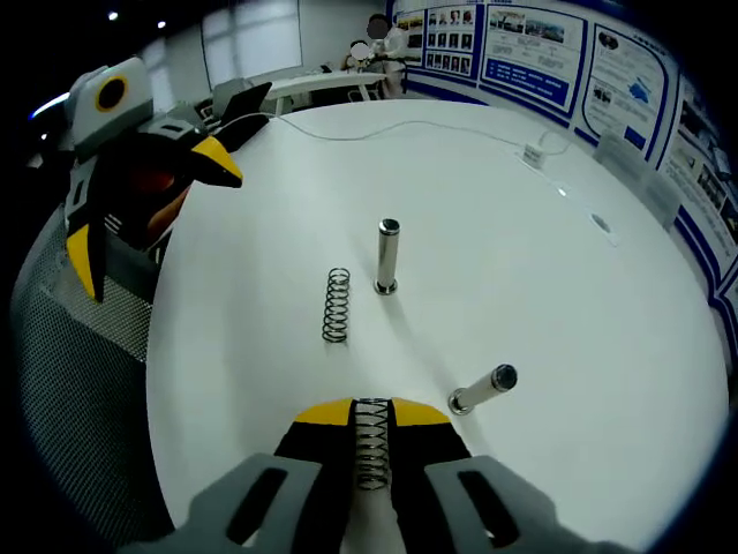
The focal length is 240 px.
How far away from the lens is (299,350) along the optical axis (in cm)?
14.9

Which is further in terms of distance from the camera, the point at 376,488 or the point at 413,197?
the point at 413,197

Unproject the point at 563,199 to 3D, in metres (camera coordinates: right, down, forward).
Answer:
(0.299, -0.135, 0.281)

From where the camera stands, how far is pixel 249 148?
0.379m

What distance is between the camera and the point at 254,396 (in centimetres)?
12.8

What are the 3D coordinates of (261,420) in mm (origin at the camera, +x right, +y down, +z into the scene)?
(-68, 83, 119)

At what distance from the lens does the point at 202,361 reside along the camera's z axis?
0.138 meters

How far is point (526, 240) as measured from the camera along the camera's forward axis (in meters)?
0.214

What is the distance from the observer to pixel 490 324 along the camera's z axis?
6.27 inches

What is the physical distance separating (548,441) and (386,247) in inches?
6.68

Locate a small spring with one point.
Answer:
(369, 444)

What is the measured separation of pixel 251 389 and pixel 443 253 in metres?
0.179

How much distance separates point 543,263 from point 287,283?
23.5 cm

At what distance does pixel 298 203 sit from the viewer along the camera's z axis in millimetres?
244

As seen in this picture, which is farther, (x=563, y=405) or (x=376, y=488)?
(x=563, y=405)

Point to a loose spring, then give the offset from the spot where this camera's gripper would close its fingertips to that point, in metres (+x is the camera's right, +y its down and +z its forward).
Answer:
(337,304), offset (-0.030, -0.048, 0.044)

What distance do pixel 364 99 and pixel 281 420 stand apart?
7.303 feet

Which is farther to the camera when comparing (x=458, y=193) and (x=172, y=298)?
(x=458, y=193)

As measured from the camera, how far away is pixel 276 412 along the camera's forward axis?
4.85 inches
